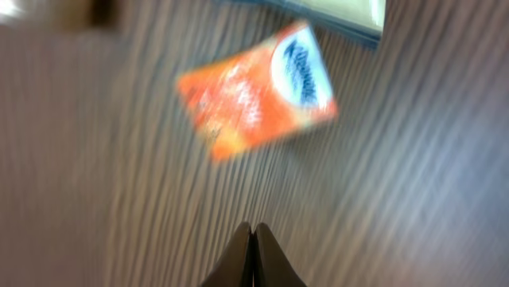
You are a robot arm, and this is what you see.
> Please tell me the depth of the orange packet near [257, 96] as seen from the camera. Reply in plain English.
It's about 156 mm away.
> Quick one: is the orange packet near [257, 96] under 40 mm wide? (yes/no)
no
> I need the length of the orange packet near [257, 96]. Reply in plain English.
Roughly 87 mm at its longest.
